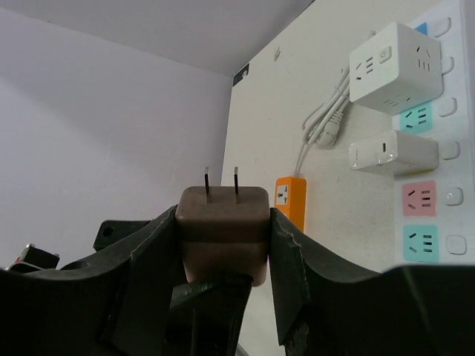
Find x, y, z, in centimetres, such that the white power strip is at the fingertip point plus (x, y, z) along the camera axes x right, y down, z forward. (18.7, 1.1, 11.5)
To reach the plug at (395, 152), what x, y, z offset in centimetres should be added to the fingertip position? Axes are the camera's: x right, y down, z forward. (14.1, -4.2, 9.8)
